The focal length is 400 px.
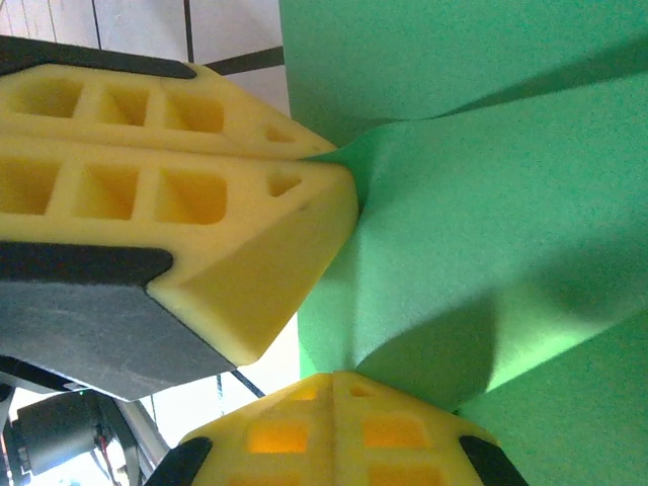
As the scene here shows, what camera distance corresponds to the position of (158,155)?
0.064 meters

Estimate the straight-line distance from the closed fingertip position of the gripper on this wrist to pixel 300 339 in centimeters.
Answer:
1.9

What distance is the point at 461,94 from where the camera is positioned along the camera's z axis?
2.39 inches

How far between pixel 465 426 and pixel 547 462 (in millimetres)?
13

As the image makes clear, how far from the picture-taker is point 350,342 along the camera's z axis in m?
0.091

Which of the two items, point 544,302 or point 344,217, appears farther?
point 344,217

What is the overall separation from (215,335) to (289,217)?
0.023m

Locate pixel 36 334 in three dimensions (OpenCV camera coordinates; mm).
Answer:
(-42, 13, 58)

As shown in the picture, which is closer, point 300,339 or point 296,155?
point 296,155

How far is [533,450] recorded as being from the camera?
6.3 cm

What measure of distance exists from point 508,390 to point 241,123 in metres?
0.065

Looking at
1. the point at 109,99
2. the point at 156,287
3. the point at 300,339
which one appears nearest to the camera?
the point at 156,287

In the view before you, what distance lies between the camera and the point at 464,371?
6.9 centimetres

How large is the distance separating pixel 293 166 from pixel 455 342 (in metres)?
0.042

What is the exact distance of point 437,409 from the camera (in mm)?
71

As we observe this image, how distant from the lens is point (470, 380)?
0.069 m

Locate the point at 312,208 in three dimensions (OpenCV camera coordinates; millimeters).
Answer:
(-2, -7, 67)

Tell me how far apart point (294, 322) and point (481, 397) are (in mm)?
54

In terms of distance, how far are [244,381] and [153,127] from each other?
0.322 feet

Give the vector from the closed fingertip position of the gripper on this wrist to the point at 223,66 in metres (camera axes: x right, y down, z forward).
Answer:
(-0.030, -0.085, 0.018)

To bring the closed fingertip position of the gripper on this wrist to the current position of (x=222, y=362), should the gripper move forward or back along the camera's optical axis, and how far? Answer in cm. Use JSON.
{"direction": "back", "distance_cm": 1.7}

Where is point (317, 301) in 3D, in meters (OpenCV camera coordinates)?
(-0.002, 0.013, 0.098)

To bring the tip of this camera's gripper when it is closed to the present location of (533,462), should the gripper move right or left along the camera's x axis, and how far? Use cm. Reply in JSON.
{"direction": "right", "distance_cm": 3.2}

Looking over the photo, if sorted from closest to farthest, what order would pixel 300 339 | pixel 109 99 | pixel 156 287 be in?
pixel 156 287 → pixel 109 99 → pixel 300 339

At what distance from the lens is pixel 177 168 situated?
6.3 cm

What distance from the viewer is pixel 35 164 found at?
59 mm

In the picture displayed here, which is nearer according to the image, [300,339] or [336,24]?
[336,24]
